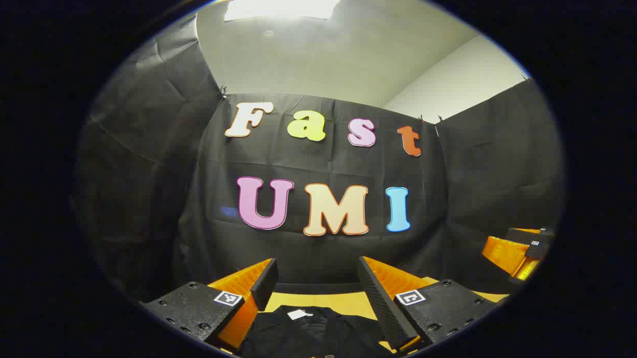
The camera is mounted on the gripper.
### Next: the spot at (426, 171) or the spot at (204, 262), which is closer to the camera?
spot at (204, 262)

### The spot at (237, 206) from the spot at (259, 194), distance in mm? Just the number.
140

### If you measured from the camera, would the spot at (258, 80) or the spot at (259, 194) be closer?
spot at (259, 194)

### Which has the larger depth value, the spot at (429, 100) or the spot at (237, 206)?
spot at (429, 100)

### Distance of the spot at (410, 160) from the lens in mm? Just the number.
885

